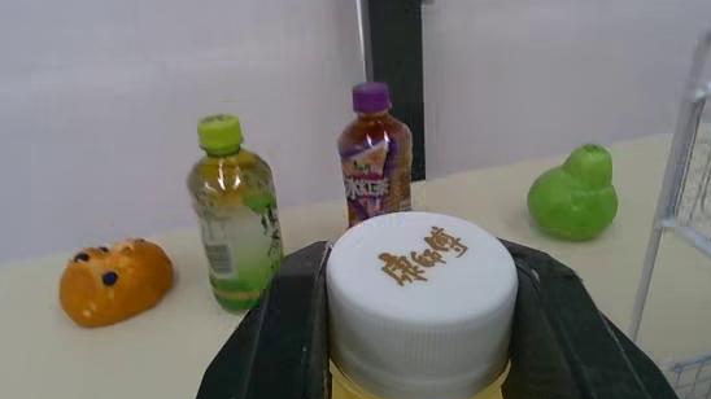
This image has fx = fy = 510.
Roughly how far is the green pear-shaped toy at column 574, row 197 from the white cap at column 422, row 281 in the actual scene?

I get 40.1cm.

